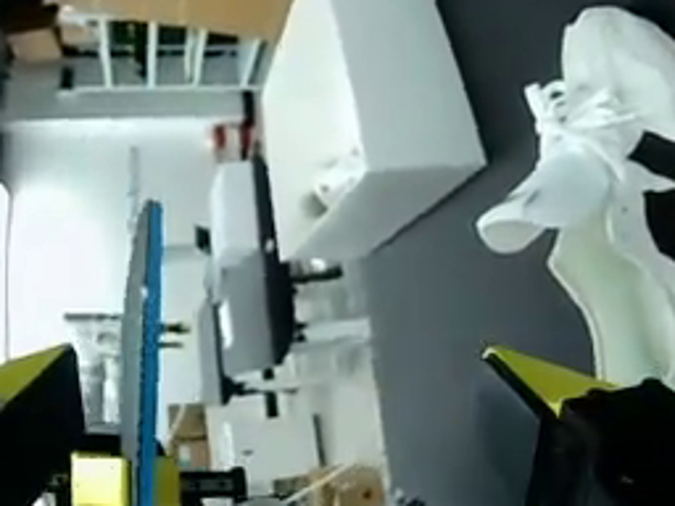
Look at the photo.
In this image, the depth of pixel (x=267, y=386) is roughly 364.5 cm.
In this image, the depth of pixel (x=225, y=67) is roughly 516.7 cm.
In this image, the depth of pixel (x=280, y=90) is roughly 83.8 cm.
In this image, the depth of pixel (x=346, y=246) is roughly 82.5 cm.
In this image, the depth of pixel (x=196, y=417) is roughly 422.5 cm.
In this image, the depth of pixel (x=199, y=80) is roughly 491.0 cm.
